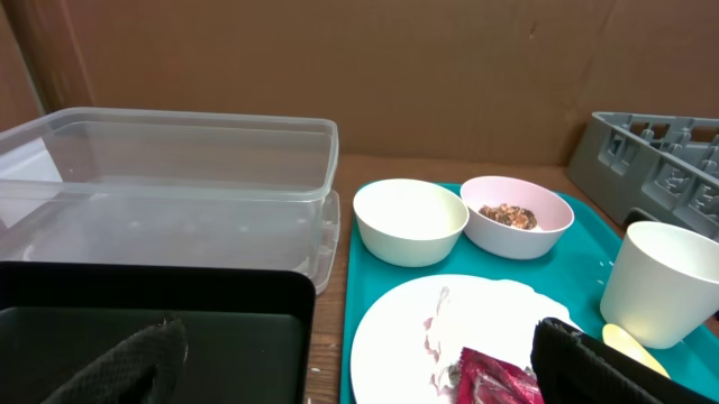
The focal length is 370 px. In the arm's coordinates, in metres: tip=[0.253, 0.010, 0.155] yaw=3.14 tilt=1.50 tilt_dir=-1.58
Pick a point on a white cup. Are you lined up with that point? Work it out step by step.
White cup: at (660, 299)
Going straight down, the gripper lands: below the picture
Offset right in the picture ~ 0.231 m
Offset up in the picture ~ 0.132 m
Picture right, in the arm's axes = (cos(yaw), sin(yaw)) = (cos(3.14), sin(3.14)) = (-1.000, 0.002)
Picture up, in the arm's axes = (-sin(yaw), cos(yaw)) = (-0.002, -1.000)
Move = offset right * picture right + offset up * picture up = 0.231 * (-1.000, 0.002) + 0.132 * (-0.002, -1.000) = (-0.231, -0.132) m
Target = tip + move = (0.253, 0.010) + (-0.231, -0.132) = (0.022, -0.122) m
Distance to move = sqrt((-0.231)**2 + (-0.132)**2) = 0.266 m
Lined up (within 0.02 m)? 0.266 >= 0.02, so no
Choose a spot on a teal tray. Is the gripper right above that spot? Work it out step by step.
Teal tray: at (567, 275)
Going straight down, the gripper lands: below the picture
Offset right in the picture ~ 0.223 m
Offset up in the picture ~ 0.218 m
Picture right, in the arm's axes = (cos(yaw), sin(yaw)) = (cos(3.14), sin(3.14)) = (-1.000, 0.002)
Picture up, in the arm's axes = (-sin(yaw), cos(yaw)) = (-0.002, -1.000)
Move = offset right * picture right + offset up * picture up = 0.223 * (-1.000, 0.002) + 0.218 * (-0.002, -1.000) = (-0.223, -0.218) m
Target = tip + move = (0.253, 0.010) + (-0.223, -0.218) = (0.030, -0.208) m
Distance to move = sqrt((-0.223)**2 + (-0.218)**2) = 0.312 m
Lined up (within 0.02 m)? 0.312 >= 0.02, so no
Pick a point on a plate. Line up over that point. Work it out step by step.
Plate: at (502, 308)
Going straight down, the gripper lands: below the picture
Offset right in the picture ~ 0.132 m
Offset up in the picture ~ 0.157 m
Picture right, in the arm's axes = (cos(yaw), sin(yaw)) = (cos(3.14), sin(3.14)) = (-1.000, 0.002)
Picture up, in the arm's axes = (-sin(yaw), cos(yaw)) = (-0.002, -1.000)
Move = offset right * picture right + offset up * picture up = 0.132 * (-1.000, 0.002) + 0.157 * (-0.002, -1.000) = (-0.132, -0.157) m
Target = tip + move = (0.253, 0.010) + (-0.132, -0.157) = (0.121, -0.147) m
Distance to move = sqrt((-0.132)**2 + (-0.157)**2) = 0.205 m
Lined up already (within 0.02 m)? 0.205 >= 0.02, so no
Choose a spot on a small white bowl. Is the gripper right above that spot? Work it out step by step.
Small white bowl: at (412, 217)
Going straight down, the gripper lands: below the picture
Offset right in the picture ~ 0.071 m
Offset up in the picture ~ 0.294 m
Picture right, in the arm's axes = (cos(yaw), sin(yaw)) = (cos(3.14), sin(3.14)) = (-1.000, 0.002)
Picture up, in the arm's axes = (-sin(yaw), cos(yaw)) = (-0.002, -1.000)
Move = offset right * picture right + offset up * picture up = 0.071 * (-1.000, 0.002) + 0.294 * (-0.002, -1.000) = (-0.072, -0.294) m
Target = tip + move = (0.253, 0.010) + (-0.072, -0.294) = (0.181, -0.284) m
Distance to move = sqrt((-0.072)**2 + (-0.294)**2) = 0.303 m
Lined up (within 0.02 m)? 0.303 >= 0.02, so no
